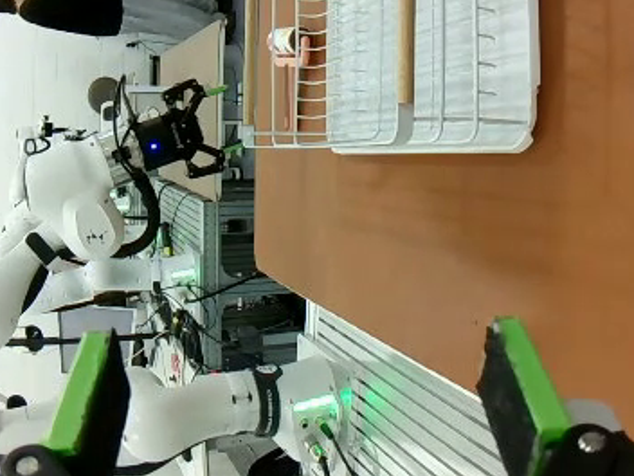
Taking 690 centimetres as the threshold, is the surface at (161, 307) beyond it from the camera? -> No.
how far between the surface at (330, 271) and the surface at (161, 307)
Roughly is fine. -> It comes to 193 centimetres.
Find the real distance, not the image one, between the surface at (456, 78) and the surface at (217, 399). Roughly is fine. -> Somewhere around 67 centimetres.
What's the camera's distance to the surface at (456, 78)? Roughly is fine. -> It's roughly 67 centimetres from the lens.
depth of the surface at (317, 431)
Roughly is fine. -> The surface at (317, 431) sits about 113 centimetres away.
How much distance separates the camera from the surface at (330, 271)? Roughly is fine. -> Somewhere near 100 centimetres.
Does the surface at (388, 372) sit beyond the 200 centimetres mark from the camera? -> No.
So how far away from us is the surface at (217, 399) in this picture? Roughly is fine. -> Maybe 106 centimetres.
